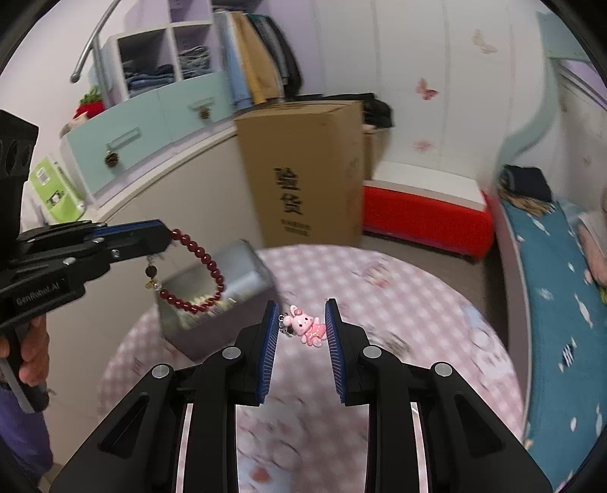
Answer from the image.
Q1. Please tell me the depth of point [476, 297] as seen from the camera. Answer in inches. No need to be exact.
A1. 37 inches

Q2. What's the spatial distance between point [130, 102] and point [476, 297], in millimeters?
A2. 1719 millimeters

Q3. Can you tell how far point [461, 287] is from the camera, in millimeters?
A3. 1018 millimeters

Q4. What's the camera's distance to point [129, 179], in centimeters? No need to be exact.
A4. 63 centimeters

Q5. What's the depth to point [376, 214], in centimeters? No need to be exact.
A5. 122 centimeters

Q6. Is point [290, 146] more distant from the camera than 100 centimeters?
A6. No

